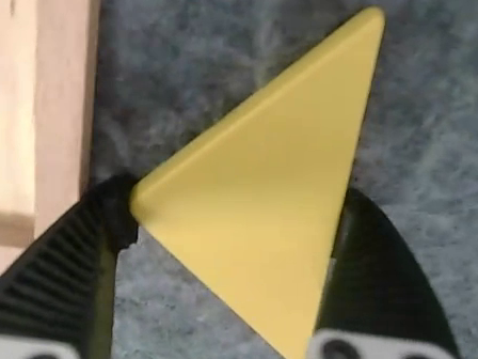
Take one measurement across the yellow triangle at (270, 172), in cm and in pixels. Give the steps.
True size ≈ 3.8 cm
Edge pixels: (179, 152), (344, 190)
Size in pixels = √((344 - 179)² + (190 - 152)²) = 169 px
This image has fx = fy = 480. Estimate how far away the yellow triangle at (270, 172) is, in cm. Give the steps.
Depth = focal length · true size / size in pixels = 480 · 3.8 / 169 = 10.8 cm
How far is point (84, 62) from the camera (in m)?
0.098
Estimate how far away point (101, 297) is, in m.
0.089
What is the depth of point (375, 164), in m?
0.114
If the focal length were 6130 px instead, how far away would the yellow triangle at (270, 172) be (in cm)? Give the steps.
Depth = focal length · true size / size in pixels = 6130 · 3.8 / 169 = 137.8 cm
